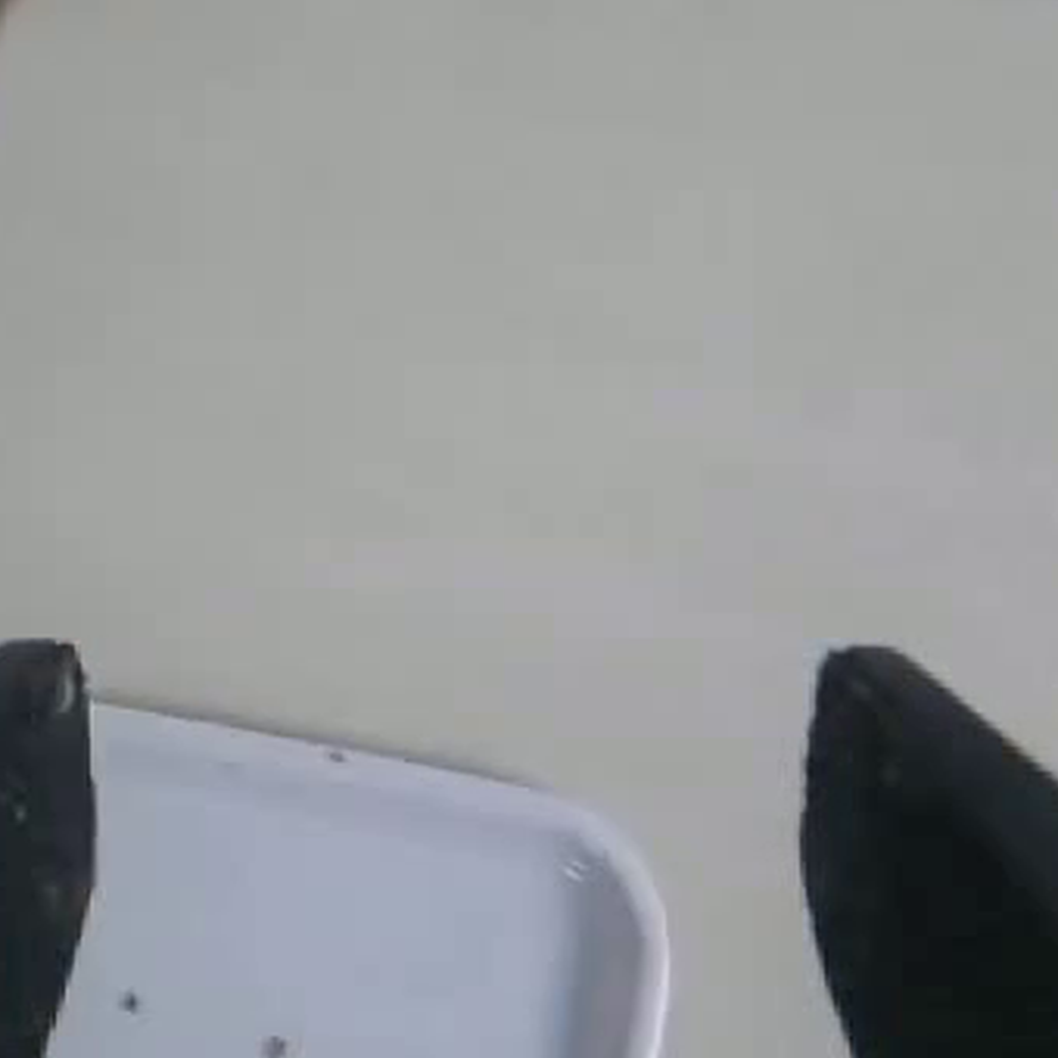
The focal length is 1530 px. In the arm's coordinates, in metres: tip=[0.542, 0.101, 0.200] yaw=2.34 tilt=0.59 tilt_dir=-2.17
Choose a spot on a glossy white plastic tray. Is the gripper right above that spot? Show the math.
Glossy white plastic tray: pixel (340, 941)
Where the gripper would land: (561, 700)
Offset right in the picture ≈ -0.047 m
Offset up in the picture ≈ -0.050 m
Picture right, in the arm's axes = (cos(yaw), sin(yaw)) = (cos(2.34), sin(2.34)) = (-0.696, 0.718)
Picture up, in the arm's axes = (-sin(yaw), cos(yaw)) = (-0.718, -0.696)
Move = offset right × picture right + offset up × picture up = -0.047 × (-0.696, 0.718) + (-0.050) × (-0.718, -0.696) = (0.069, 0.001) m
Goal = tip + move = (0.542, 0.101) + (0.069, 0.001) = (0.611, 0.102) m
Length of the move = √(0.069² + 0.001²) = 0.069 m
Lined up (within 0.02 m)? 0.069 ≥ 0.02, so no
